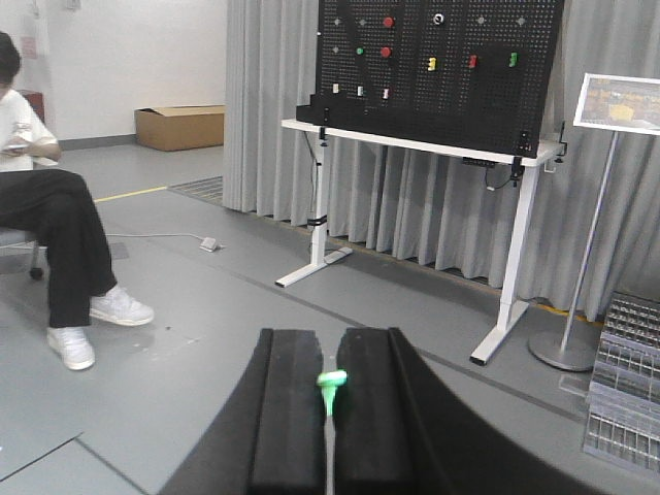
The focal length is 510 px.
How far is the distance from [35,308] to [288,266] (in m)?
1.199

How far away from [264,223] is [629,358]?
224.8cm

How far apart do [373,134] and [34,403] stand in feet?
5.113

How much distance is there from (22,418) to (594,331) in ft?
7.428

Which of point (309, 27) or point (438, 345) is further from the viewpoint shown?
point (309, 27)

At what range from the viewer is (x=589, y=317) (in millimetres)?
2402

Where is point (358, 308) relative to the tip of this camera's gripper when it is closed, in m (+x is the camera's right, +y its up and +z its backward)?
(0.140, -0.338, -2.283)

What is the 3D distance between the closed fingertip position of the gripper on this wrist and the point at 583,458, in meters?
1.800

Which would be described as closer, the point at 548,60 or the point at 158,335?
the point at 548,60

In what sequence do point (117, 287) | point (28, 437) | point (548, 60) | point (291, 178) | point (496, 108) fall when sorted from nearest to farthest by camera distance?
point (28, 437) < point (548, 60) < point (496, 108) < point (117, 287) < point (291, 178)

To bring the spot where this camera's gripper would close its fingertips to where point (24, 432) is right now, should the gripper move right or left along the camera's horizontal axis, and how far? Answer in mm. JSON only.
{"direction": "left", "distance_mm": 913}

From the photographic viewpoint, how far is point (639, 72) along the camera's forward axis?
2.100m

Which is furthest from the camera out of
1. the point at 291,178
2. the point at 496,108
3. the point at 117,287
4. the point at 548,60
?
the point at 291,178

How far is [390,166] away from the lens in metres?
2.845

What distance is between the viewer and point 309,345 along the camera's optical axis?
0.111 m

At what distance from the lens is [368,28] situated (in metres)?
2.025

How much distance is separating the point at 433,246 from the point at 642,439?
1.388 m

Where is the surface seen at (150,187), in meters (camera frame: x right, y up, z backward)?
(-1.424, 0.351, -4.079)

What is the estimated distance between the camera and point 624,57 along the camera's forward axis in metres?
2.115

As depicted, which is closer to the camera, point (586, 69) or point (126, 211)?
point (586, 69)

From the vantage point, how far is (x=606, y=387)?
1.729 m

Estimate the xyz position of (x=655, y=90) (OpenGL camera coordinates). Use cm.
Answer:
(111.4, 48.1, -174.9)

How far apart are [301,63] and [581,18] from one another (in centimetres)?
153.5

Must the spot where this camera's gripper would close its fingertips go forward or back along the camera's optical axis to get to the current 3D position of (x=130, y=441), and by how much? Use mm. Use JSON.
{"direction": "forward", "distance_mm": 1409}

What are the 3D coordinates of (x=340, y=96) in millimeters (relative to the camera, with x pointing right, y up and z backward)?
(51, 572, -2165)

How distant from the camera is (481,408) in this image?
1.784m

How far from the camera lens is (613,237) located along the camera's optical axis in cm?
230.1
